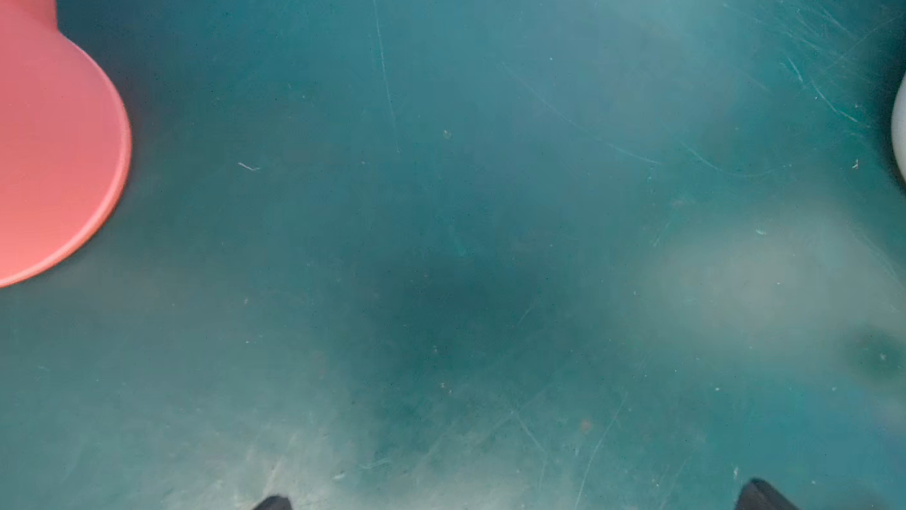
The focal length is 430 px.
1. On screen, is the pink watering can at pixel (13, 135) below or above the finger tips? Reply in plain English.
In the frame, the pink watering can at pixel (13, 135) is above the finger tips.
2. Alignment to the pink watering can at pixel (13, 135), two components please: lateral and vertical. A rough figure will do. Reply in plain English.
Centering the claw on the pink watering can at pixel (13, 135) means moving it 135 mm left and 61 mm up.
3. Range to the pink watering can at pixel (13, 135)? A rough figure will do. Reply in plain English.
The pink watering can at pixel (13, 135) is at a depth of 120 mm.
